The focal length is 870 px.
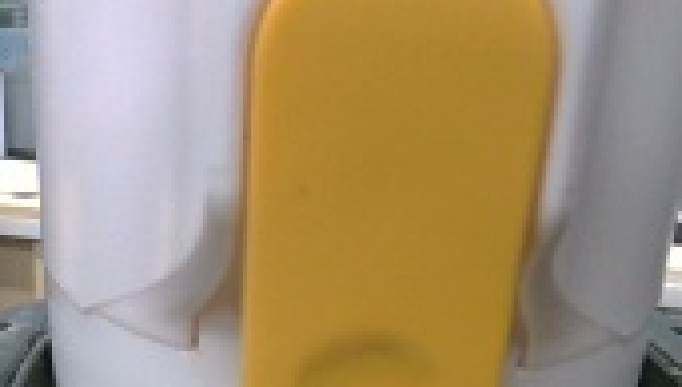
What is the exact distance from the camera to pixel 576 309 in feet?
0.218

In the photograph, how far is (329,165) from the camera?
0.184ft

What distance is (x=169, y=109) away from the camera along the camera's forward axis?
59 mm

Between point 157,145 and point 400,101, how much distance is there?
0.056 ft

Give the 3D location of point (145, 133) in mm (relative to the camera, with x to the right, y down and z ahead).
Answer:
(-14, -4, 60)

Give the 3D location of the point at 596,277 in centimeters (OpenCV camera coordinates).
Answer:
(1.9, 0.6, 6.6)

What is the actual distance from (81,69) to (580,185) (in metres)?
0.036

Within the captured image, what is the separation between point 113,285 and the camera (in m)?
0.065

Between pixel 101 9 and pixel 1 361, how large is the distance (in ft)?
0.130

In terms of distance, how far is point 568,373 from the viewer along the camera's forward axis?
0.068 metres

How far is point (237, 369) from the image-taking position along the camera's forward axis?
0.063 meters

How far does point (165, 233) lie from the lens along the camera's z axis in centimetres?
6.2

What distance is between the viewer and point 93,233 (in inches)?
2.56

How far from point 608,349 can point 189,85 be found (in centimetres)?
3.9

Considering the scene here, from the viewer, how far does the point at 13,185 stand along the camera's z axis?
1777 mm

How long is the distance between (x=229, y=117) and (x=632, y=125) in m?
0.028

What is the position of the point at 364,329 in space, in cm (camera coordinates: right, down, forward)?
(0.2, 0.9, 5.9)
